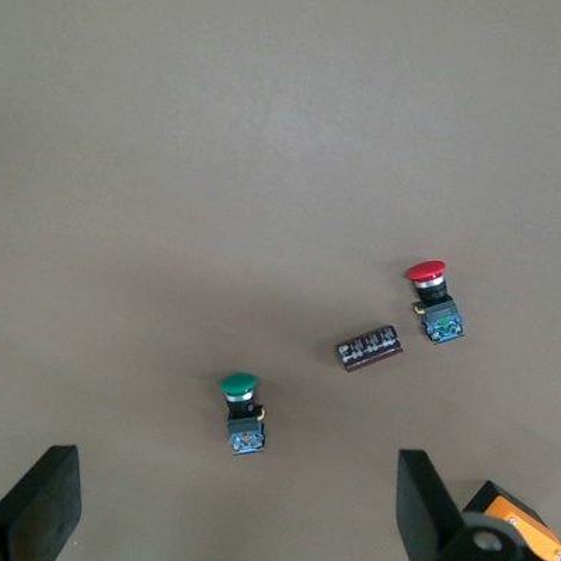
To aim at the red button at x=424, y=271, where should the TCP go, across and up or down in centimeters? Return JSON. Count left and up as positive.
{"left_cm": -15.8, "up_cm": 1.1}
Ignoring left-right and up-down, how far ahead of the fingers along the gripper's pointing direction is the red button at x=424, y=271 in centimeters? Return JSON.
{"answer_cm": 37.7}
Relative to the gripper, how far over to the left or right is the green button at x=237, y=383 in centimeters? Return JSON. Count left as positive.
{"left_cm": 2.9}
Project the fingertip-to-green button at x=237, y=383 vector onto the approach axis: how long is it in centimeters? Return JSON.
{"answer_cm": 38.7}
